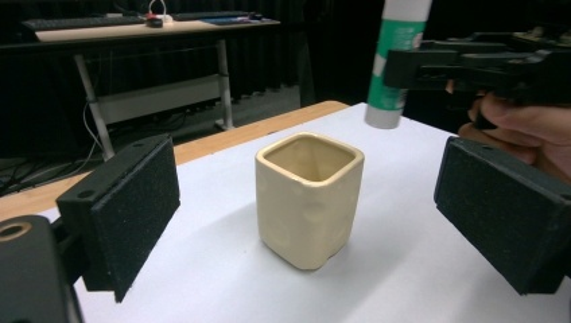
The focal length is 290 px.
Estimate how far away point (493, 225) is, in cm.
7.6
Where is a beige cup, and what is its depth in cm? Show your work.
Pixel: (307, 166)
Edges: (292, 264), (314, 134)
Size in the image = √((314 - 292)² + (264 - 134)²) = 132 px
Actual size ≈ 13.2 cm
Depth = focal length × actual size / size in the image = 290 × 13.2 / 132 = 29.0 cm
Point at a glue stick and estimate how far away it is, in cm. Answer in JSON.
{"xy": [406, 12], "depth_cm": 17.6}
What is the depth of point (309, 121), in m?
0.613
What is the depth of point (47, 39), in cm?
97.0
